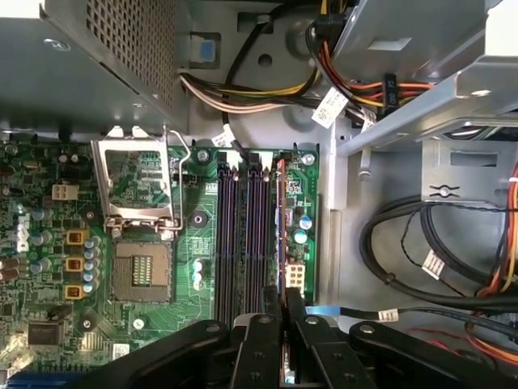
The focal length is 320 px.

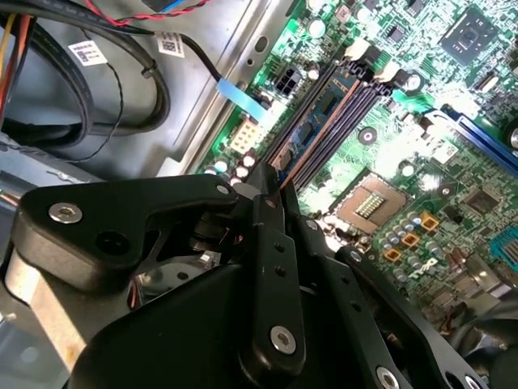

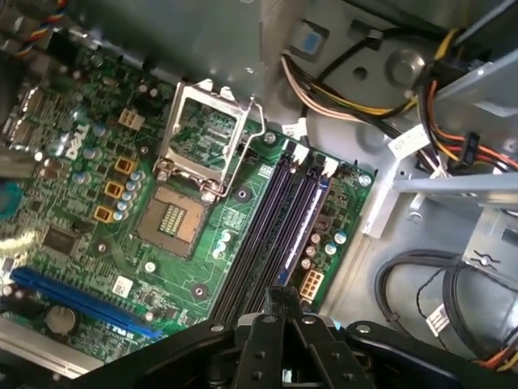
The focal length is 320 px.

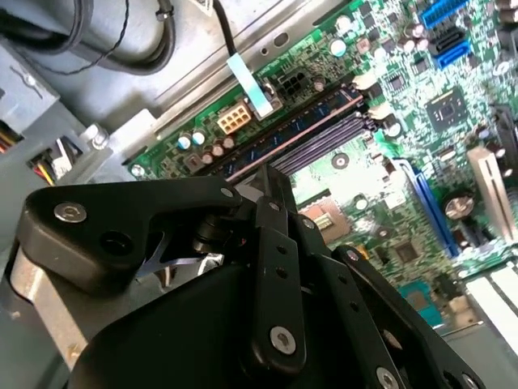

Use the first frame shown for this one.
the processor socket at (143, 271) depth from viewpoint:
9 in
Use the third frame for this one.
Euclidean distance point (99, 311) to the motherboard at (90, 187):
3 in
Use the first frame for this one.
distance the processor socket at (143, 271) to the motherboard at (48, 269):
3 in
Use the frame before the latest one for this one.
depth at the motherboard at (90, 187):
9 in
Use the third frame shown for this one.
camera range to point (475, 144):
8 in
